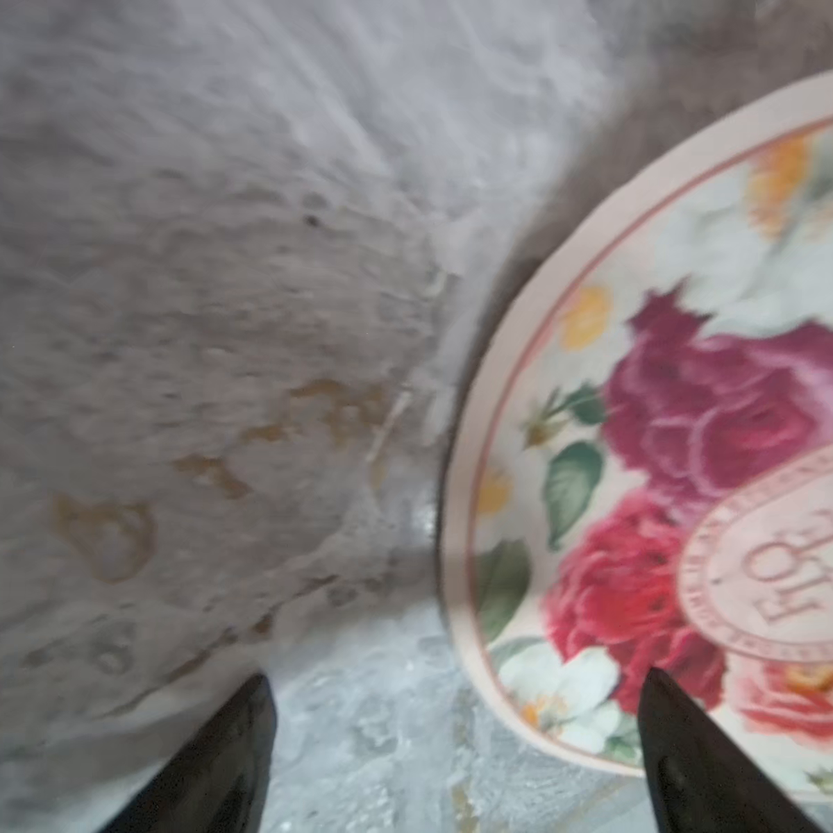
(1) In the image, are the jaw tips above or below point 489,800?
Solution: In the image, the jaw tips are above point 489,800.
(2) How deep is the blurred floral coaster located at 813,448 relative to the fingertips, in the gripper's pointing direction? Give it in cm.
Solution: 2.7 cm ahead.
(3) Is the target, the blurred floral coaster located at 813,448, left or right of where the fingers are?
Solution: Confirmed: right.
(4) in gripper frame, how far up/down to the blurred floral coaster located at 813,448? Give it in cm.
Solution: Move 3.7 cm up.
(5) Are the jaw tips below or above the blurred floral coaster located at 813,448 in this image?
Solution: The jaw tips appear below the blurred floral coaster located at 813,448 in the image.
